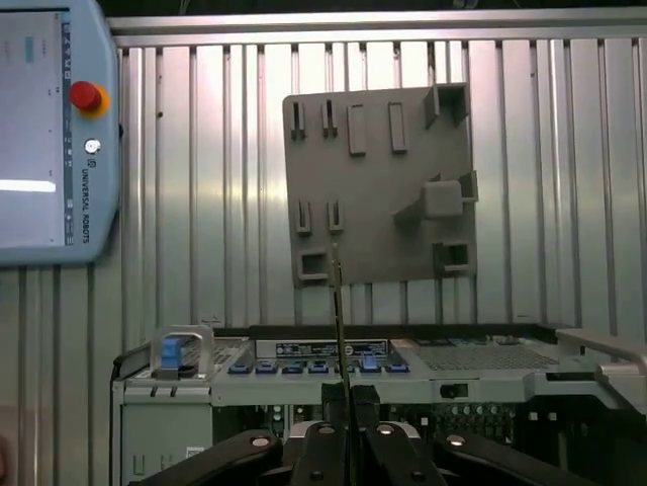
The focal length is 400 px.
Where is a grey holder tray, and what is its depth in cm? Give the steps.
Position in the image: (382, 177)
Endpoints: (375, 90), (389, 280)
Size in the image = sqrt((389 - 375)^2 + (280 - 90)^2) = 191 px
Physical size: about 21.5 cm
Distance = focal length * physical size / size in the image = 400 * 21.5 / 191 = 45.0 cm
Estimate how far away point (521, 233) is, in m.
0.454
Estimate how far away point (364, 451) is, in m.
0.113
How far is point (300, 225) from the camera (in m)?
0.437
